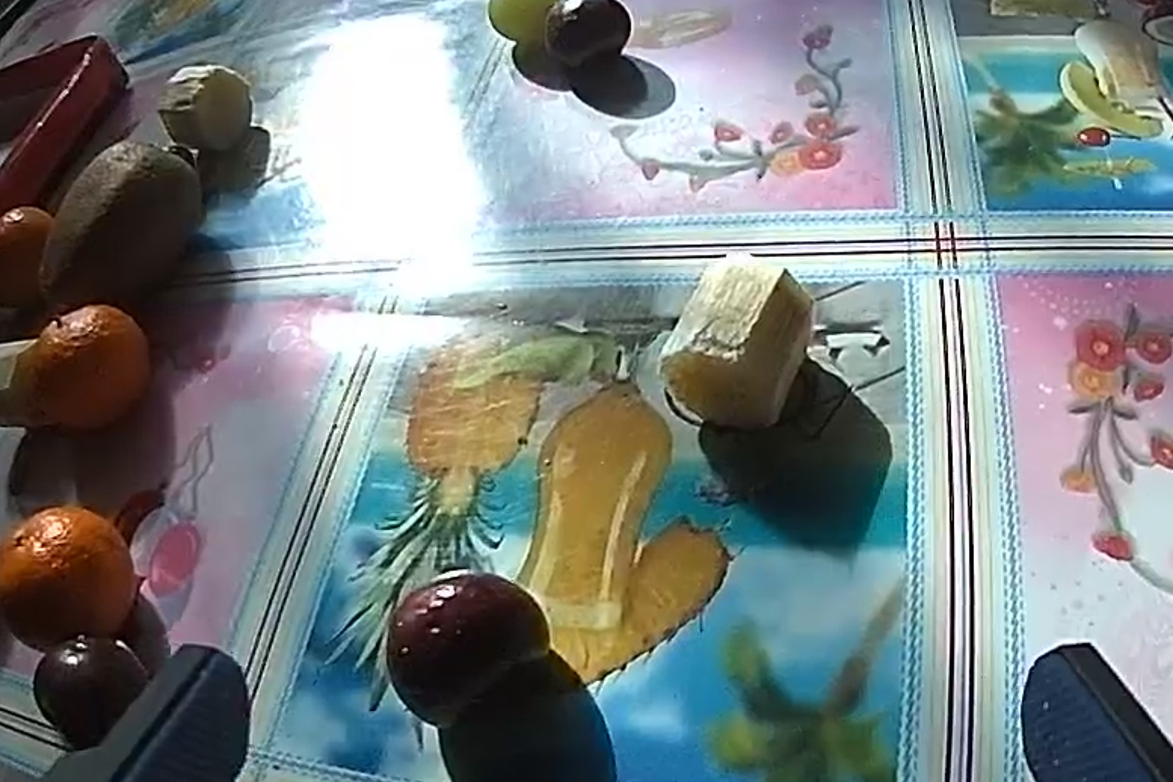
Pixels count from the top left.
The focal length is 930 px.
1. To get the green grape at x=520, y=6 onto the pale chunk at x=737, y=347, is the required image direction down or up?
down
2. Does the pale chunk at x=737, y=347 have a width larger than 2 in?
Nope
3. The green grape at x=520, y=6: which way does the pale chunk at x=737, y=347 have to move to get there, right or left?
left
